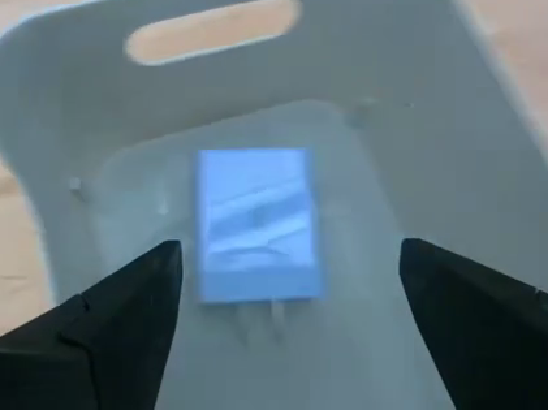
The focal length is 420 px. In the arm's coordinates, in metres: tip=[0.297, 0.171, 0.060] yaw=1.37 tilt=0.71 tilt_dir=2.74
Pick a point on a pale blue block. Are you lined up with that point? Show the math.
Pale blue block: at (258, 225)
Spot straight below the gripper: (261, 273)
Error right in the image: about -0.001 m
Error up in the image: about 0.017 m
Image right, in the arm's axes = (cos(yaw), sin(yaw)) = (cos(1.37), sin(1.37)) = (0.199, 0.980)
Image up, in the arm's axes = (-sin(yaw), cos(yaw)) = (-0.980, 0.199)
Move = error right * image right + error up * image up = -0.001 * (0.199, 0.980) + 0.017 * (-0.980, 0.199) = (-0.017, 0.002) m
Target = tip + move = (0.297, 0.171) + (-0.017, 0.002) = (0.280, 0.173) m
Distance to move = sqrt((-0.017)^2 + 0.002^2) = 0.017 m
Lined up (within 0.02 m)? 0.017 < 0.02, so yes
